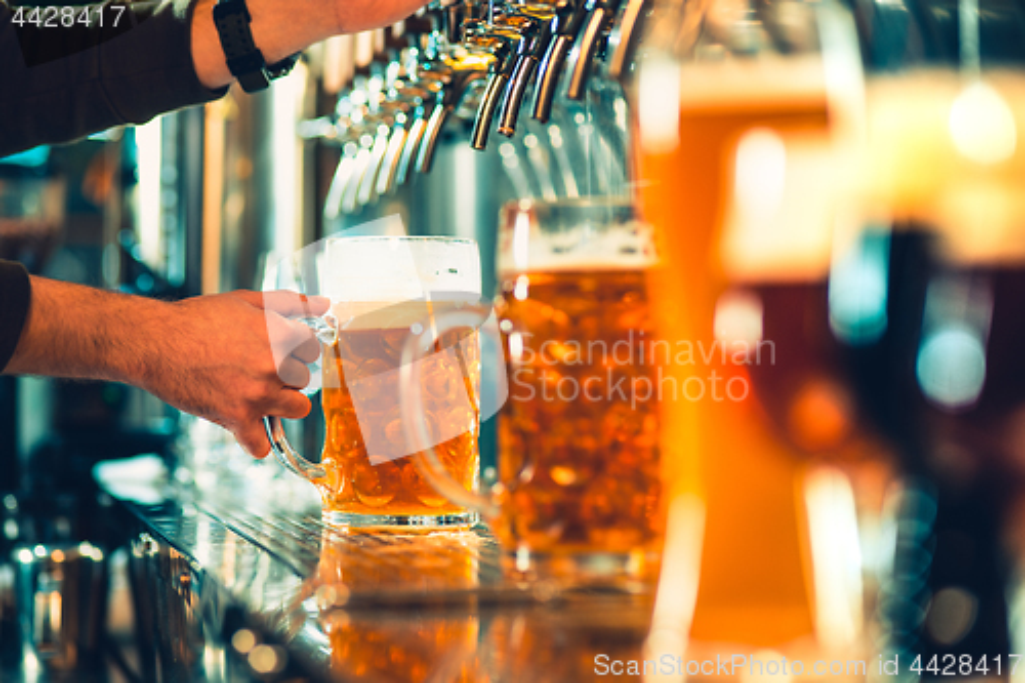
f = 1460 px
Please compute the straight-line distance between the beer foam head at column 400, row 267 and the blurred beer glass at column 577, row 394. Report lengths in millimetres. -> 223 millimetres
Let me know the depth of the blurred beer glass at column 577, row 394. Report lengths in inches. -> 27.9 inches
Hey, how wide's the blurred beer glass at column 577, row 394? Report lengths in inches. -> 4.6 inches
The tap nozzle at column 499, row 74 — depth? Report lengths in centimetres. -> 97.5 centimetres
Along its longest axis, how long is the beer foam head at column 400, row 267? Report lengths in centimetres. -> 9.5 centimetres
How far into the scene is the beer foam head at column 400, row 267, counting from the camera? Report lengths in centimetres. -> 89.4 centimetres
